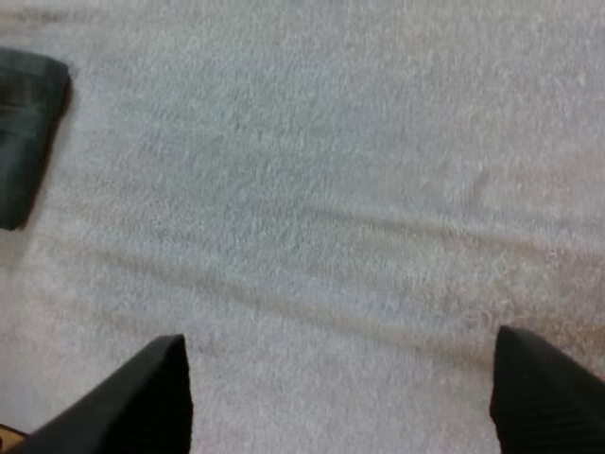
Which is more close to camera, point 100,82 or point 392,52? Point 392,52
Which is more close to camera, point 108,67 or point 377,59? Point 377,59
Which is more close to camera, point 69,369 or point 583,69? Point 583,69
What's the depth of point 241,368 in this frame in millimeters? 404 mm
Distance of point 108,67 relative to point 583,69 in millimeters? 377 mm
